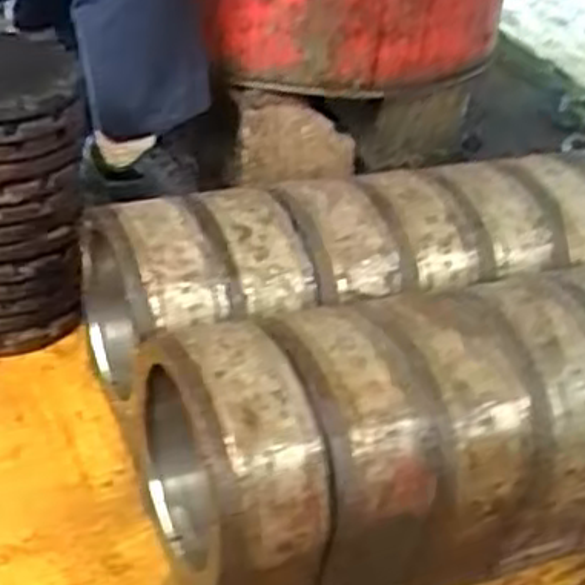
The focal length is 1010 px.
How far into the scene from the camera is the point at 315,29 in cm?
129.0

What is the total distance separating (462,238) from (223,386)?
1.153 ft

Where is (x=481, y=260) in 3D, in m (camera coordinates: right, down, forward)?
(0.186, -0.032, 1.010)

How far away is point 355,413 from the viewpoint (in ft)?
2.578

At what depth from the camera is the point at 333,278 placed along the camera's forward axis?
95.8 cm

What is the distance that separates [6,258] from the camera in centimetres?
107.0

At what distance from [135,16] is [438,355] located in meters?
0.579

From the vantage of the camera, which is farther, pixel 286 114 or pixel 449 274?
pixel 286 114

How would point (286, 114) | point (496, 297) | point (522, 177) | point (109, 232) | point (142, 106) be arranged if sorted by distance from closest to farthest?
1. point (496, 297)
2. point (109, 232)
3. point (522, 177)
4. point (142, 106)
5. point (286, 114)

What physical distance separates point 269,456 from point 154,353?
159mm

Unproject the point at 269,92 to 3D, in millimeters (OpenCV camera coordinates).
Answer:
(-31, -266, 1351)

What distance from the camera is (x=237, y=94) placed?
1.364 m

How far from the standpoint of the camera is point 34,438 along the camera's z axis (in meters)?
1.042

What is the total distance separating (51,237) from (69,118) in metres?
0.129

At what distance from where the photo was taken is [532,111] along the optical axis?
5.851 ft

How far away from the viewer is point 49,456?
1025 millimetres

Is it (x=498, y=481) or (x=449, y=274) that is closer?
(x=498, y=481)

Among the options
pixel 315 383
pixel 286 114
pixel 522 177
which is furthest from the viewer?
pixel 286 114

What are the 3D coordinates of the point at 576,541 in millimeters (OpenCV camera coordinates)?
(265, 233, 956)

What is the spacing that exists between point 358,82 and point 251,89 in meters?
0.142

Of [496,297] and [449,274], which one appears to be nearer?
[496,297]

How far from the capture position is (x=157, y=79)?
1237mm

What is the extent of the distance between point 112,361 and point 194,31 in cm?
41.9
